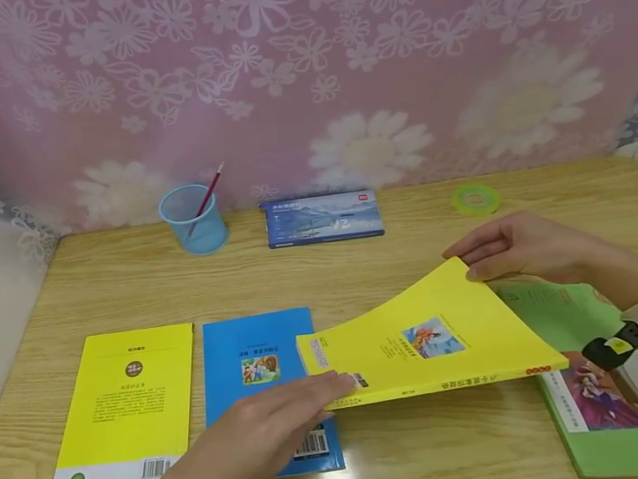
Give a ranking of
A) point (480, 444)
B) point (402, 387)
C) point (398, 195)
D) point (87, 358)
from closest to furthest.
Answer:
point (402, 387)
point (480, 444)
point (87, 358)
point (398, 195)

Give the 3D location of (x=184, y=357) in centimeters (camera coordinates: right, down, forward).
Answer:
(-18.5, 18.0, 55.3)

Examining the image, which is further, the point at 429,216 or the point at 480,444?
the point at 429,216

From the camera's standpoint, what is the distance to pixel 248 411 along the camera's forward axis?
0.354 meters

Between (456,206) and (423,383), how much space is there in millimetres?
379

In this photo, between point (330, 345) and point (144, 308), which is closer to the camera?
point (330, 345)

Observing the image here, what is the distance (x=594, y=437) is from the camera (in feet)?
1.488

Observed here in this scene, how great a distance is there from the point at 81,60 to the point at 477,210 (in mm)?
593

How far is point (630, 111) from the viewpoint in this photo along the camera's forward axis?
0.666m

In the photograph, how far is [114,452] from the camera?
476 mm

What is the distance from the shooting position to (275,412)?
0.348 meters

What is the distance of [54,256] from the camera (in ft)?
2.327

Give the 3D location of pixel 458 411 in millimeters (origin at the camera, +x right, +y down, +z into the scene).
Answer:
(156, 217, 496)

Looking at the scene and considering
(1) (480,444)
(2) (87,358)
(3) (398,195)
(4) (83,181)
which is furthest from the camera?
(3) (398,195)

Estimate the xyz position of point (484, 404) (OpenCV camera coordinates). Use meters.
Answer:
(0.186, 0.208, 0.500)

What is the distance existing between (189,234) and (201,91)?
260 millimetres

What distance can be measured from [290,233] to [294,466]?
1.177 feet

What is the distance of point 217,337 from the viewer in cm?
56.6

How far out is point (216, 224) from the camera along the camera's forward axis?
69.2 cm

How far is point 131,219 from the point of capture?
0.717m

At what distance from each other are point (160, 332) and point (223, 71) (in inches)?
15.86

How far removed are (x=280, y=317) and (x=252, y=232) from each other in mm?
186
